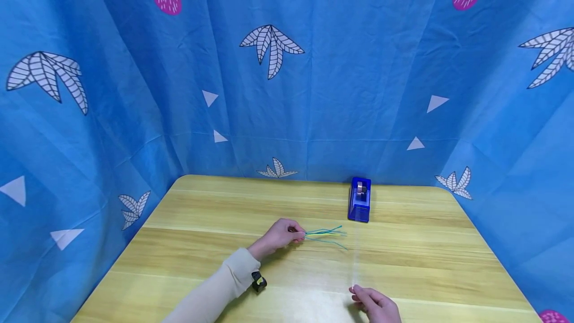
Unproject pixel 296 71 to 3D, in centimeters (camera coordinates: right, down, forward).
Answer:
(2.8, -24.6, 53.6)

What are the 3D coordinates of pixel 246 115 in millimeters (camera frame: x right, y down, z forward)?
(-114, -150, 639)

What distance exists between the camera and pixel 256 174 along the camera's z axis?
2.644ft

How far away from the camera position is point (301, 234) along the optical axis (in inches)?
23.04

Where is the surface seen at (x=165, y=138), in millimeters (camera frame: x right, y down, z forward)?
(-407, -84, 743)

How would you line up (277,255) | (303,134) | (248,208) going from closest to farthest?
(277,255) < (303,134) < (248,208)

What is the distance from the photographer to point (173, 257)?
23.04 inches

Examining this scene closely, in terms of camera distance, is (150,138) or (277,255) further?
(150,138)

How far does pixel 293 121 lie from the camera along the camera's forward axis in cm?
62.6

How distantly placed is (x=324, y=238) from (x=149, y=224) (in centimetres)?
53.0

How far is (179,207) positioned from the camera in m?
0.732

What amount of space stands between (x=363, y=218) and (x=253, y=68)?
1.812 feet

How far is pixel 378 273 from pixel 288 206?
0.326 metres

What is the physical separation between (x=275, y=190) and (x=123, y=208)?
465 mm

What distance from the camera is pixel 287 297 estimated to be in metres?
0.507

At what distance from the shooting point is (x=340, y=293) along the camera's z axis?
508mm

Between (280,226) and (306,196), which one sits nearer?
(280,226)

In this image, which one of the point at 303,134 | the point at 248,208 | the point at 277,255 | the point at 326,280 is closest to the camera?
the point at 326,280

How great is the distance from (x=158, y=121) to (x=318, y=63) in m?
0.533

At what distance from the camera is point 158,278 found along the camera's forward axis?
540 mm

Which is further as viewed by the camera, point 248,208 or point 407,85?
point 248,208

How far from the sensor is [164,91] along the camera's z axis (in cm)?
63.5

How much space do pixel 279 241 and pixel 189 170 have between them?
0.516 m
